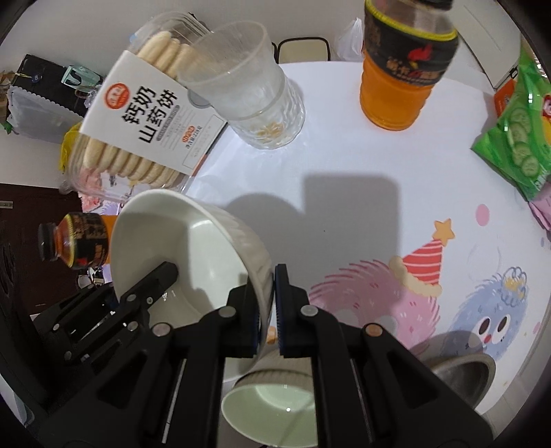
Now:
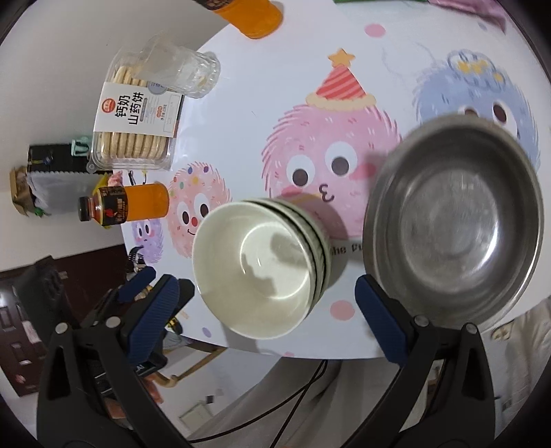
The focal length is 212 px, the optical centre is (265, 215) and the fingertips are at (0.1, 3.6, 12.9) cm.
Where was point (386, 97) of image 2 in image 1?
[448, 293]
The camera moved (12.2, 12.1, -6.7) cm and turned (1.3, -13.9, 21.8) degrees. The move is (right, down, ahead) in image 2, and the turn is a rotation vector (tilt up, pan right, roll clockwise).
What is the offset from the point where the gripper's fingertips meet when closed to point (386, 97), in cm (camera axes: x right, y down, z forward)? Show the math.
Same point in image 1: (448, 293)
Lens distortion: too large to triangulate
Estimated depth ≈ 16.3 cm
Right of the camera ≈ 12.2 cm
Down from the camera ≈ -12.0 cm
Offset = (right, down, depth) - fingertips = (12.2, -12.0, 16.3) - (0.1, 3.6, 12.9) = (12.1, -15.6, 3.4) cm
Would closing now pinch that exact spot? no
